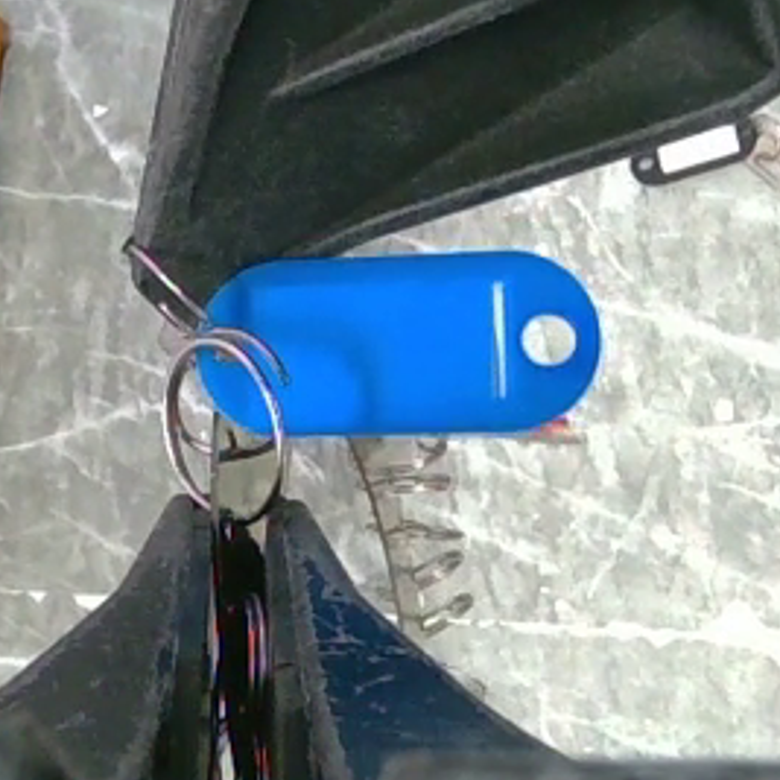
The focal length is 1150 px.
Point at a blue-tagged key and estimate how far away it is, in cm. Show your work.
Position in the image: (451, 343)
Edge pixels: (264, 343), (600, 343)
Apparent size = 600 - 264 = 336 px
Actual size ~ 3.9 cm
Distance = focal length * actual size / apparent size = 1150 * 3.9 / 336 = 13.3 cm
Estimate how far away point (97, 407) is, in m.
0.58
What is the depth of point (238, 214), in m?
0.14
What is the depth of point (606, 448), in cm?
44.9
